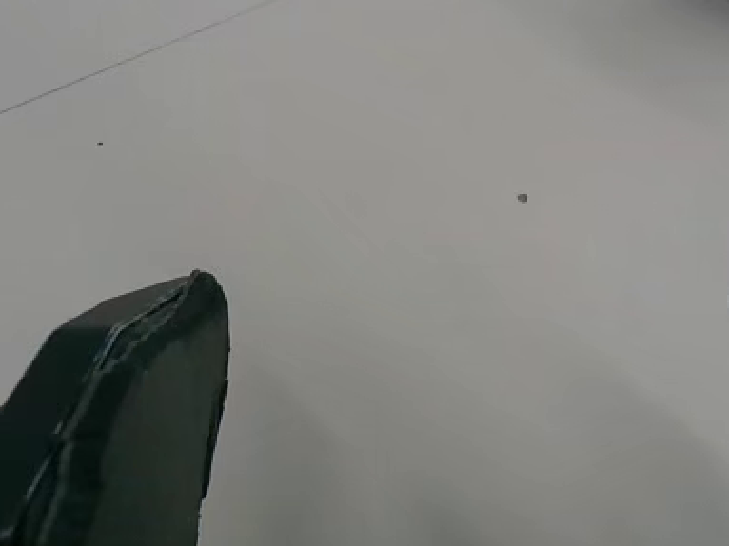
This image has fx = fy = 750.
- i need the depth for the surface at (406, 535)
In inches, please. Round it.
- about 5 in
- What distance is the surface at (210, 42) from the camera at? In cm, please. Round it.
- about 25 cm
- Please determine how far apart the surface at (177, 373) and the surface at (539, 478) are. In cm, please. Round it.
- about 8 cm
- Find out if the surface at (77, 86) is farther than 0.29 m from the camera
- no
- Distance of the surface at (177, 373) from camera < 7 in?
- yes
